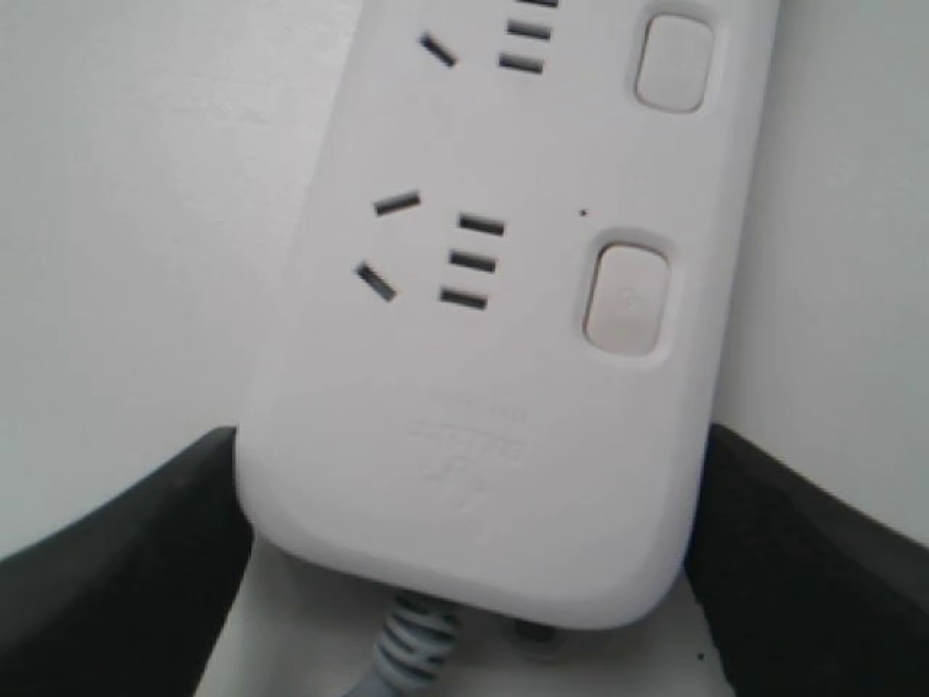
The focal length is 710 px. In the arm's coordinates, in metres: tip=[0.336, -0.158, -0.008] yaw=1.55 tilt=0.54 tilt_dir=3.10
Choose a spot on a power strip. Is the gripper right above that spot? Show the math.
Power strip: at (479, 363)
Spot straight below the gripper: (471, 506)
Error right in the image ≈ 0.002 m
Error up in the image ≈ 0.022 m
Image right, in the arm's axes = (cos(yaw), sin(yaw)) = (cos(1.55), sin(1.55)) = (0.021, 1.000)
Image up, in the arm's axes = (-sin(yaw), cos(yaw)) = (-1.000, 0.021)
Move = error right * image right + error up * image up = 0.002 * (0.021, 1.000) + 0.022 * (-1.000, 0.021) = (-0.022, 0.002) m
Target = tip + move = (0.336, -0.158) + (-0.022, 0.002) = (0.314, -0.156) m
Length of the move = sqrt((-0.022)^2 + 0.002^2) = 0.022 m
Lined up (within 0.02 m)? 0.022 >= 0.02, so no
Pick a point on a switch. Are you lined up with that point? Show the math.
Switch: at (627, 298)
Spot straight below the gripper: (471, 506)
Error right in the image ≈ 0.024 m
Error up in the image ≈ 0.034 m
Image right, in the arm's axes = (cos(yaw), sin(yaw)) = (cos(1.55), sin(1.55)) = (0.021, 1.000)
Image up, in the arm's axes = (-sin(yaw), cos(yaw)) = (-1.000, 0.021)
Move = error right * image right + error up * image up = 0.024 * (0.021, 1.000) + 0.034 * (-1.000, 0.021) = (-0.033, 0.025) m
Target = tip + move = (0.336, -0.158) + (-0.033, 0.025) = (0.303, -0.133) m
Length of the move = sqrt((-0.033)^2 + 0.025^2) = 0.041 m
Lined up (within 0.02 m)? 0.041 >= 0.02, so no
